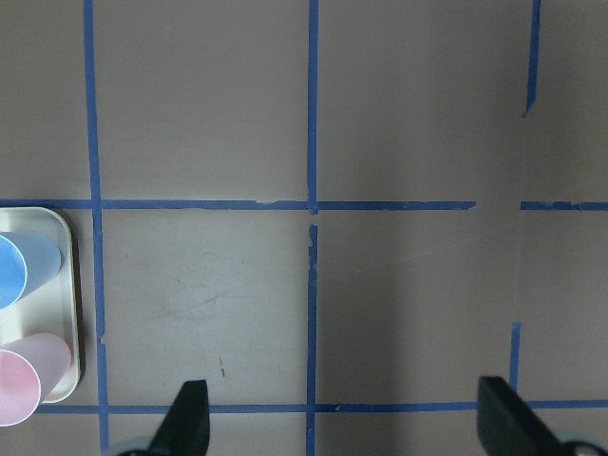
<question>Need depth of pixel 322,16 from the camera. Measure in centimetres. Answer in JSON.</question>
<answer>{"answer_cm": 47.0}</answer>
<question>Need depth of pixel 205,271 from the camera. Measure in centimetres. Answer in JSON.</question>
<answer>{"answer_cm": 49.4}</answer>
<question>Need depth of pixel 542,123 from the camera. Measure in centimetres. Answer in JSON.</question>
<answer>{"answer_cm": 49.1}</answer>
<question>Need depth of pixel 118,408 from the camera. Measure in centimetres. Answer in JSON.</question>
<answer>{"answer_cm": 50.7}</answer>
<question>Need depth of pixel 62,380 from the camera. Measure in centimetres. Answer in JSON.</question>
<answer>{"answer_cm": 49.1}</answer>
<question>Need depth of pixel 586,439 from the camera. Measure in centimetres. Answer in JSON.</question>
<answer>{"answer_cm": 53.1}</answer>
